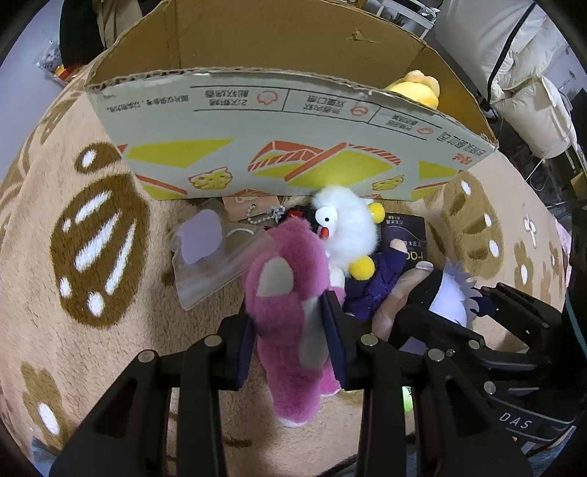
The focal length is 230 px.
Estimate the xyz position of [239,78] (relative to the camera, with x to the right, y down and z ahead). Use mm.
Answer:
(-17, -55, 62)

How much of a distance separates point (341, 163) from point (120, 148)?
123mm

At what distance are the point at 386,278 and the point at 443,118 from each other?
0.336 feet

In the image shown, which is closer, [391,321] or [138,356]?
[138,356]

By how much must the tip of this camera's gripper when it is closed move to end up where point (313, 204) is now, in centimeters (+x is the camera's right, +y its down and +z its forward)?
(1.5, -5.7, 1.0)

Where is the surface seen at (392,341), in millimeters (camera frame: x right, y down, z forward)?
(61, 61, 116)

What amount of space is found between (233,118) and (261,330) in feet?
0.307

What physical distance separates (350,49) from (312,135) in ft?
0.511

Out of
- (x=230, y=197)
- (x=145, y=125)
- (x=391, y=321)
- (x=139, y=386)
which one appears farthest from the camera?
(x=230, y=197)

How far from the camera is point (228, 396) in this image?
12.6 centimetres

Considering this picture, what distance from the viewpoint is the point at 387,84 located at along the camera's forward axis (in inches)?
7.83

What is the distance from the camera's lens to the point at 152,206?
14.8 cm

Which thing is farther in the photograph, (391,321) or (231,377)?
(391,321)

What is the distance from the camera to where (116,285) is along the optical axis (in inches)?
5.03

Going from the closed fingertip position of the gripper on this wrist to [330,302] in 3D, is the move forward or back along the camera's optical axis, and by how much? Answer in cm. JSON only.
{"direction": "back", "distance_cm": 2.5}

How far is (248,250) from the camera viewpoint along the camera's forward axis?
4.27 inches

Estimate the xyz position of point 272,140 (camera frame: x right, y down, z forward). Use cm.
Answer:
(-0.9, -4.8, 10.1)

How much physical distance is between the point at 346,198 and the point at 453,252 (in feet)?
0.530

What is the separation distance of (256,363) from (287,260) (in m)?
0.084

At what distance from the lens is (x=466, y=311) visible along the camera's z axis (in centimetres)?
10.7

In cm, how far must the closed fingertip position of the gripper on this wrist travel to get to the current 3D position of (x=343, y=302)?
3.7

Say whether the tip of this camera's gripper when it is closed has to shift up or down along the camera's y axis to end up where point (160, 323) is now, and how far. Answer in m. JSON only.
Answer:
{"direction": "down", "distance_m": 0.023}

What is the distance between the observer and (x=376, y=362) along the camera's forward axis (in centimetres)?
6.6

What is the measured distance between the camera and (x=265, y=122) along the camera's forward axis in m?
0.087

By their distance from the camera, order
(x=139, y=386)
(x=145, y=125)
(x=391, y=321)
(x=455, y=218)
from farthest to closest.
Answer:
(x=455, y=218) > (x=391, y=321) > (x=145, y=125) > (x=139, y=386)

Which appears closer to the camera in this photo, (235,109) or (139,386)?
(139,386)

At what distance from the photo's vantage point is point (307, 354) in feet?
0.340
